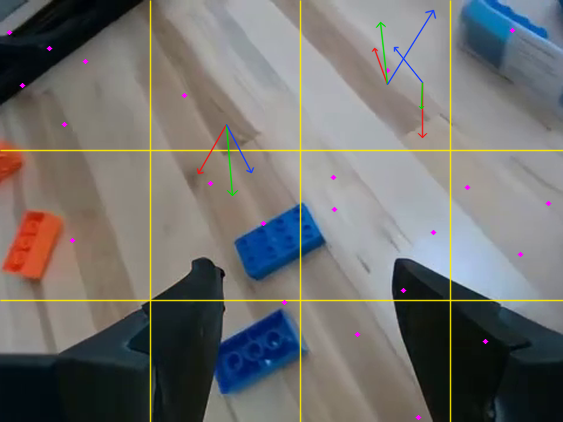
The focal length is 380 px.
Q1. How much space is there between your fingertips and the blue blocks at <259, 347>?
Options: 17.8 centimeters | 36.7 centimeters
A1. 17.8 centimeters

